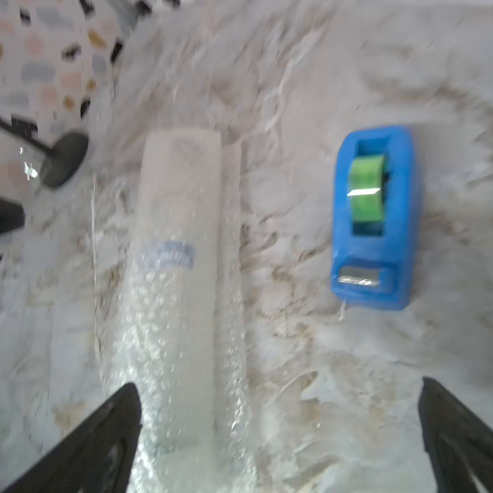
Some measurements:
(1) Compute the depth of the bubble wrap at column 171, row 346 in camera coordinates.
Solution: 214mm
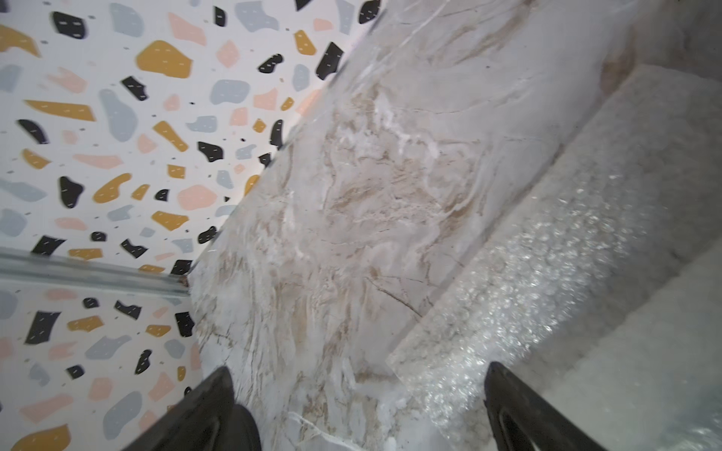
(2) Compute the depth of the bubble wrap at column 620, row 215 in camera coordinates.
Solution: 189mm
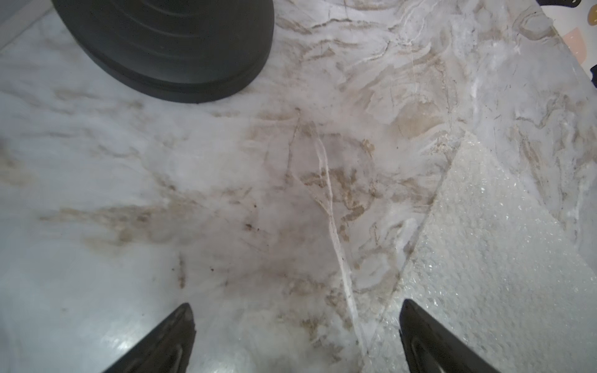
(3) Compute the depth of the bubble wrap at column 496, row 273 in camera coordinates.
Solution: 195mm
